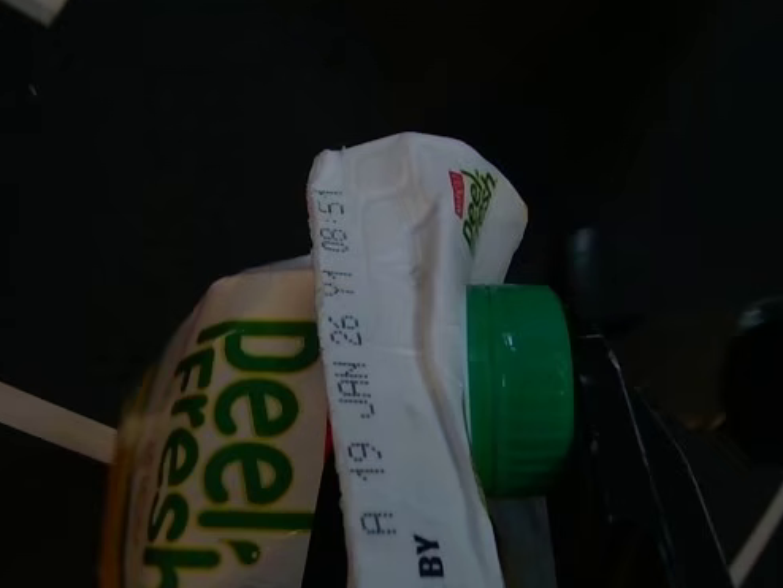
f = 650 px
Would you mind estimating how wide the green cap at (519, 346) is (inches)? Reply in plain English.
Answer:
Something like 0.5 inches.
